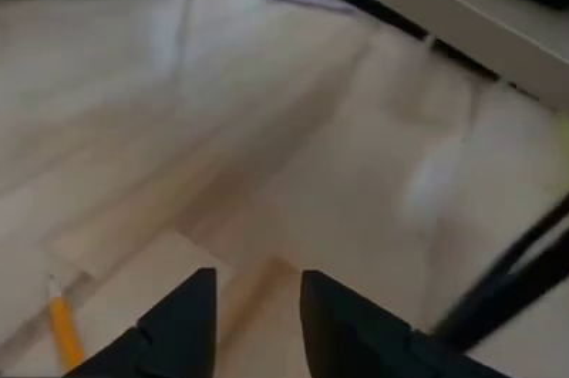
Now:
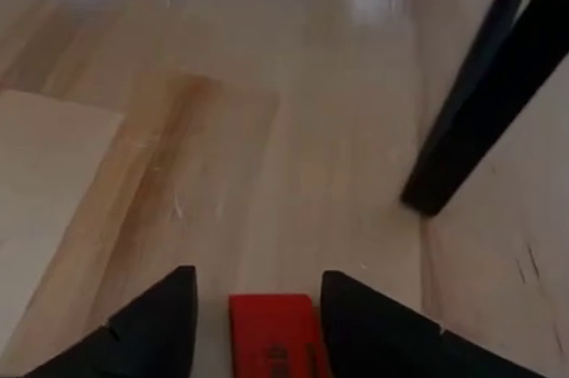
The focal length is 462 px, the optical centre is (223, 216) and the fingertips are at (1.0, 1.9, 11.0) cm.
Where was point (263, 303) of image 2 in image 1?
out of view
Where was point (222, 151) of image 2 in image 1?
[283, 320]
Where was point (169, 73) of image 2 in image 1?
[268, 254]
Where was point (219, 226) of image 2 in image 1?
[271, 366]
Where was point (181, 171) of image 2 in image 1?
[254, 326]
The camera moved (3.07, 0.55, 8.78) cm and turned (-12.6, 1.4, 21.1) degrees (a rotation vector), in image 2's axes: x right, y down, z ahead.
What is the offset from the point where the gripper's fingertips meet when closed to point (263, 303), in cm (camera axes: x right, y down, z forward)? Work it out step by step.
In image 1: out of view, so can't triangulate
Depth ≈ 10.7 cm
Right of the camera = (x - centre x) × depth / focal length = (263 - 223) × 10.7 / 462 = 0.9 cm
Down from the camera = (y - centre y) × depth / focal length = (303 - 216) × 10.7 / 462 = 2.0 cm
From the fingertips = (right, down, depth) - fingertips = (0.9, 2.0, 10.7) - (1.0, 1.9, 11.0) = (-0.1, 0.1, -0.3) cm
Between the fingers? yes
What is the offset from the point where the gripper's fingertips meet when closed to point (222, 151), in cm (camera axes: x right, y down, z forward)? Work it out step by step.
In image 1: (283, 320)
Lens distortion: small
Without the rotation = (283, 320) rotated by (12.6, -1.4, -21.1) degrees = (285, 193)
Parallax in x = 285 - 222 = 63 px
Pixels from centre = 285 - 223 = 62 px
Depth = (focal length × move right - pixels from centre × move ahead) / parallax = (462 × 3.07 - 62 × 8.78) / 63 = (1418.34 - 544.36) / 63 = 873.98 / 63 = 13.9 cm
Right of the camera = (x - centre x) × depth / focal length = (222 - 223) × 13.9 / 462 = 0.0 cm
Down from the camera = (y - centre y) × depth / focal length = (151 - 216) × 13.9 / 462 = -2.0 cm
From the fingertips = (right, down, depth) - fingertips = (0.0, -2.0, 13.9) - (1.0, 1.9, 11.0) = (-1.0, -3.9, 2.9) cm
Between the fingers? no
